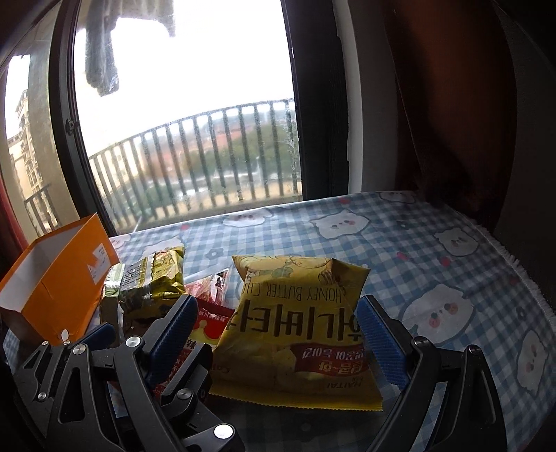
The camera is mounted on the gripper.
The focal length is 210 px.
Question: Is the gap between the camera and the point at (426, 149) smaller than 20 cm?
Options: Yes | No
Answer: No

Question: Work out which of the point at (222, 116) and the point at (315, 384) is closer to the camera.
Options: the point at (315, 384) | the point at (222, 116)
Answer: the point at (315, 384)

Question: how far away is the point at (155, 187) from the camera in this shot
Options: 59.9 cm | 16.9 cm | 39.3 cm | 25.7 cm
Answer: 59.9 cm

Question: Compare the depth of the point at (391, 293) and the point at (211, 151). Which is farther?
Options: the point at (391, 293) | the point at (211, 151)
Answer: the point at (211, 151)

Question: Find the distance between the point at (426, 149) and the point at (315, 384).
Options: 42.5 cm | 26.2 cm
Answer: 42.5 cm

